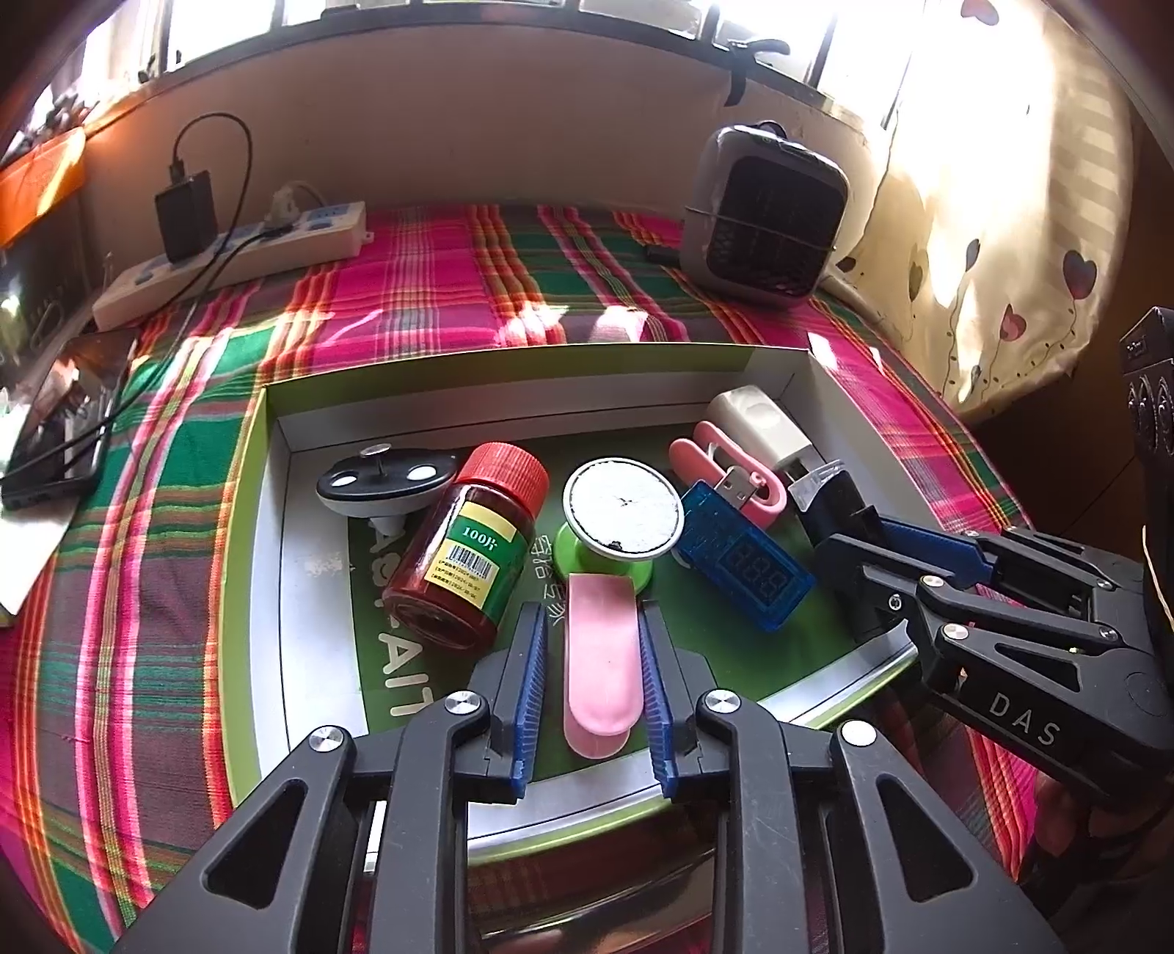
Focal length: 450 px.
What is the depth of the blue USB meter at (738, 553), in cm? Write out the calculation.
True size: about 2.4 cm
Edges: (711, 583), (761, 529)
Apparent size = sqrt((761 - 711)^2 + (583 - 529)^2) = 74 px
Distance from the camera = focal length * true size / apparent size = 450 * 2.4 / 74 = 14.6 cm
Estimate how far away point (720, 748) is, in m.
0.070
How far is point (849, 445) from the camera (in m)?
0.187
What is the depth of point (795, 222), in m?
0.252
